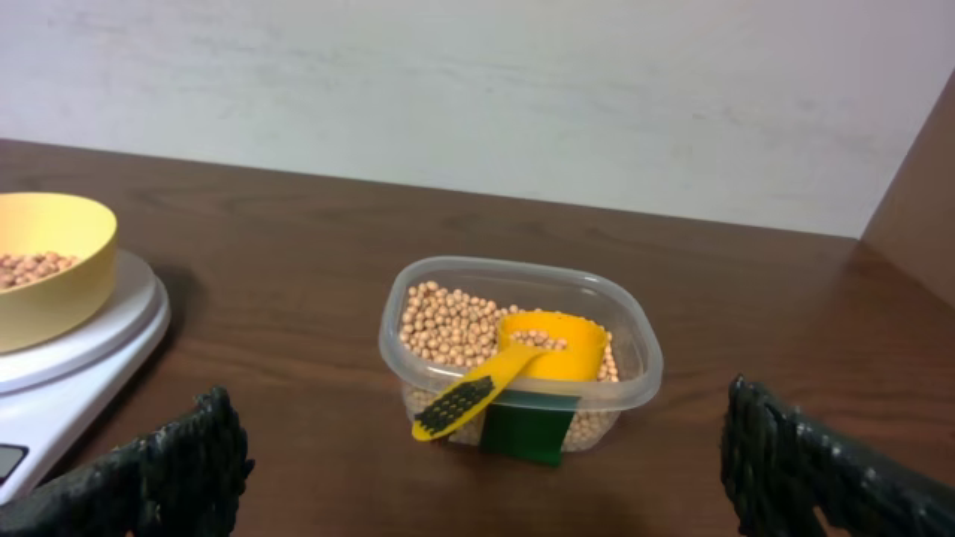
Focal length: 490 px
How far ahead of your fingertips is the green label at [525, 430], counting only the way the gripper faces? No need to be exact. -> 14 centimeters
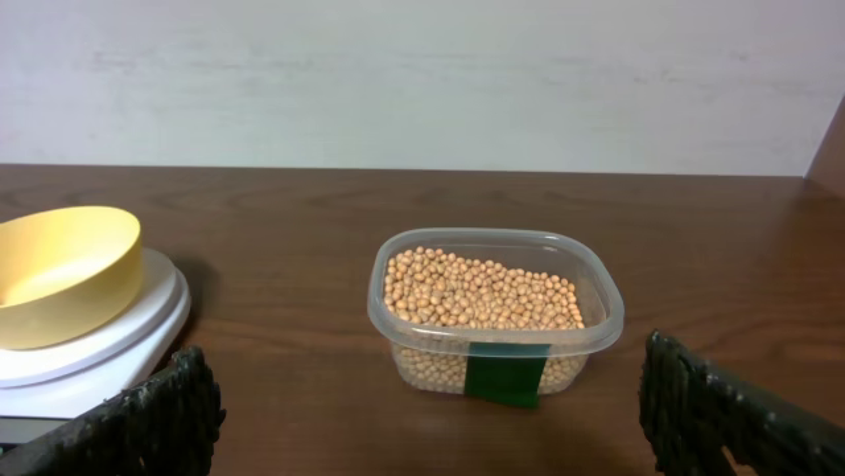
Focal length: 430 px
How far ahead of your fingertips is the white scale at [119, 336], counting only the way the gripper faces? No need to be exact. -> 16 centimeters
